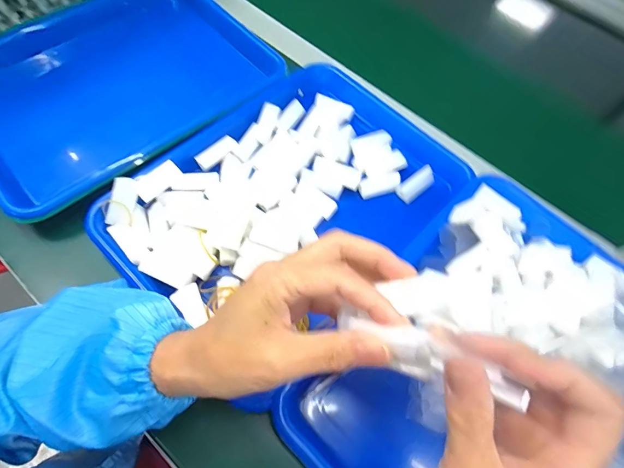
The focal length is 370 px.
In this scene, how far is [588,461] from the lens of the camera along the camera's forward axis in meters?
0.16

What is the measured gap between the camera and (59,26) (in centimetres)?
45.2

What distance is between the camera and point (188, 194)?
1.208 feet

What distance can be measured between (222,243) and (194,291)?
0.05 m

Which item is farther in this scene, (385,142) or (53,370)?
(385,142)

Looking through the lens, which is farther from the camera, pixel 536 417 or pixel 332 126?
pixel 332 126

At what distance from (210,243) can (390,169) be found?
0.675 feet

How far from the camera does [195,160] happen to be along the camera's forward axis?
1.280ft

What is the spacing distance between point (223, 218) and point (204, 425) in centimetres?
17.9

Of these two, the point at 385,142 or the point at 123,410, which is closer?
the point at 123,410

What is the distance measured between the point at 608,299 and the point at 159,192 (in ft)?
1.38

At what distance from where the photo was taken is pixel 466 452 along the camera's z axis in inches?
6.77

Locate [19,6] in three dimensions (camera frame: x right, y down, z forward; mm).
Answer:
(-368, -286, 466)

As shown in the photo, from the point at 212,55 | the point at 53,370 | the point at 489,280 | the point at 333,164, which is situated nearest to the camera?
the point at 53,370

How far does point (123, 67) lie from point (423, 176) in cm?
45.4

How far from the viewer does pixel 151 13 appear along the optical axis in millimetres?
504

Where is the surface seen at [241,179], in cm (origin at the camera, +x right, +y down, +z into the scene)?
(-7.2, -5.5, 37.7)

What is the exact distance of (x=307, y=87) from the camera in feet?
1.46

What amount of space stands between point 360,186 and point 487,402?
26.1cm

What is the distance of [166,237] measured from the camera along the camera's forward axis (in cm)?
34.5

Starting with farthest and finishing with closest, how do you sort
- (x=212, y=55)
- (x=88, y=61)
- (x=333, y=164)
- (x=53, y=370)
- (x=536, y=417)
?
(x=212, y=55) > (x=88, y=61) > (x=333, y=164) > (x=53, y=370) > (x=536, y=417)

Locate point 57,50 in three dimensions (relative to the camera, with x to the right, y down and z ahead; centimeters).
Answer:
(-32.2, -23.2, 46.7)

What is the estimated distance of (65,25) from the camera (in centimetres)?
45.4
